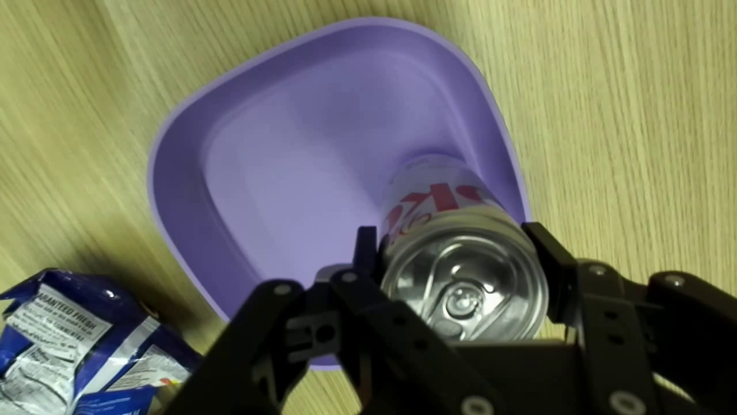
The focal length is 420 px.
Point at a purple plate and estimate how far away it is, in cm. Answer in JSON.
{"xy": [282, 146], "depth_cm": 23.4}
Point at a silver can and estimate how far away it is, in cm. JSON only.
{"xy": [464, 274], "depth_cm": 13.7}
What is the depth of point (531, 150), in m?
0.240
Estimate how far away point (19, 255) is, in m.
0.260
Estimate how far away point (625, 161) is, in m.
0.244
